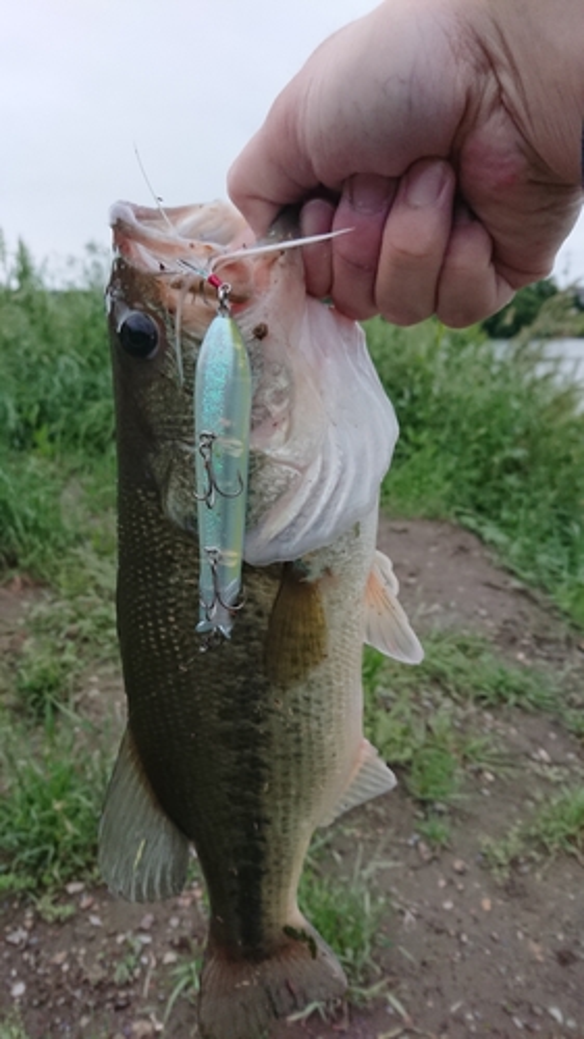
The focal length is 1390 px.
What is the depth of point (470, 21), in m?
0.446
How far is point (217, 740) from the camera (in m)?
0.525
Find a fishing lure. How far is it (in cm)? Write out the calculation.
Pixel: (223, 468)
Opposite edges: (206, 647), (223, 285)
Apparent size = sqrt((223 - 206)^2 + (647 - 285)^2) = 362 px
Actual size: about 11.5 cm
Depth = focal length * actual size / apparent size = 1390 * 11.5 / 362 = 44.2 cm
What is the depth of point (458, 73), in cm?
44.9
